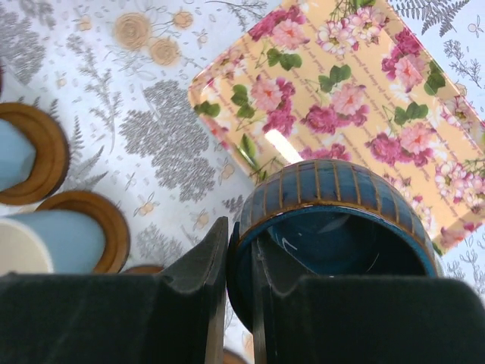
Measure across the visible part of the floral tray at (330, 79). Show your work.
Physical span ≈ 29.5 cm
Opposite edges: (261, 21), (449, 248)
Span in pixels = √((449 − 261)² + (248 − 21)²) = 295 px
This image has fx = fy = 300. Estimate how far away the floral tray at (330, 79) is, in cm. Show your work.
Depth = focal length × physical span / span in pixels = 300 × 29.5 / 295 = 30.0 cm
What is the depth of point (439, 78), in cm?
29.3
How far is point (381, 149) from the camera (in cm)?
30.5
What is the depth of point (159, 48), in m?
0.313
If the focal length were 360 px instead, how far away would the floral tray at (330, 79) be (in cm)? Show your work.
Depth = focal length × physical span / span in pixels = 360 × 29.5 / 295 = 36.0 cm
